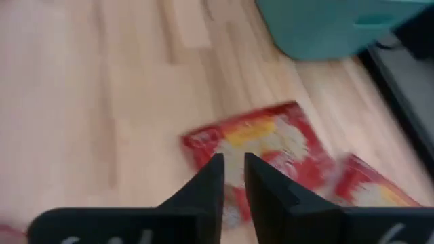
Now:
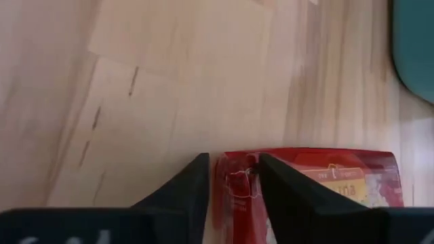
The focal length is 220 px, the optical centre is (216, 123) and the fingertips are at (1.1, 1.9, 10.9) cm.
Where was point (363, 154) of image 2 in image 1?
[271, 109]
